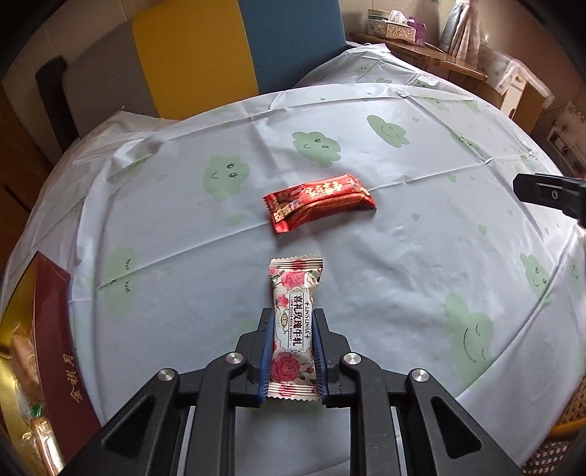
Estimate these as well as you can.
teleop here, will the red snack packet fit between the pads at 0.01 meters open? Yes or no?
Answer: No
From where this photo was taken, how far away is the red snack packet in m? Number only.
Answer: 0.151
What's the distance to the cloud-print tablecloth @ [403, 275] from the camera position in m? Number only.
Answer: 0.136
